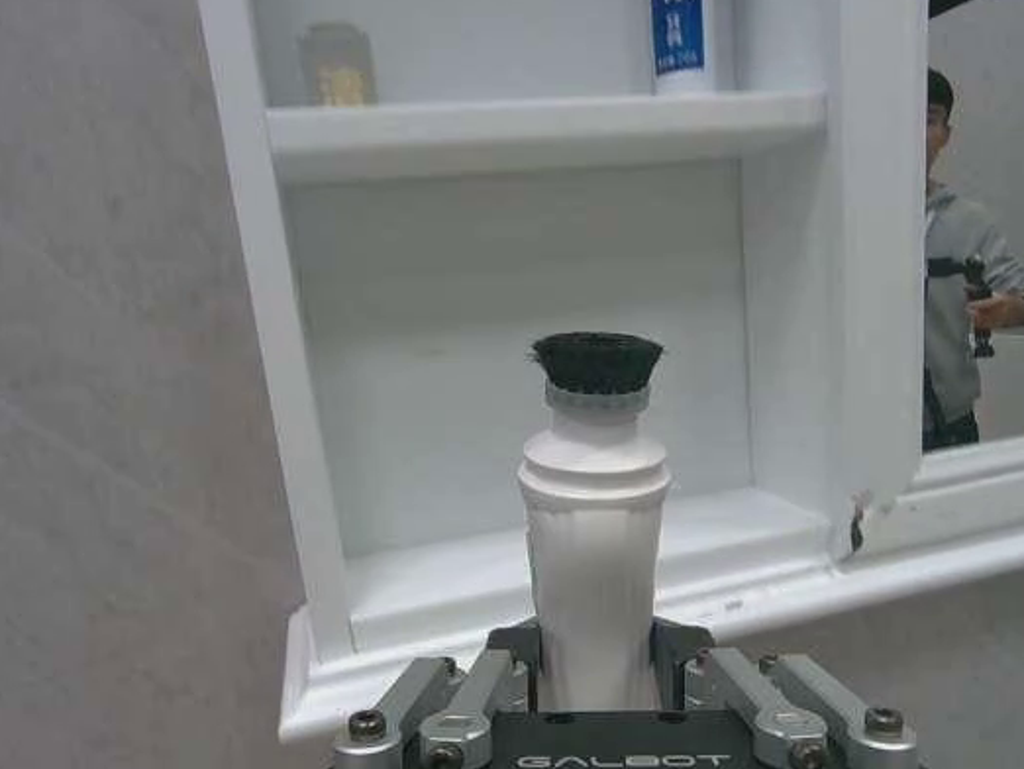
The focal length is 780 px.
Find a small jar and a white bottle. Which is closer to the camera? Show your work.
Small jar: pixel (336, 63), depth ~ 36.5 cm
White bottle: pixel (597, 526), depth ~ 19.7 cm
Depths: 19.7 < 36.5
Closer: white bottle
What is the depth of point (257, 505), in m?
0.436
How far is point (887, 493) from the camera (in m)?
0.411
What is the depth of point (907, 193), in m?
0.380
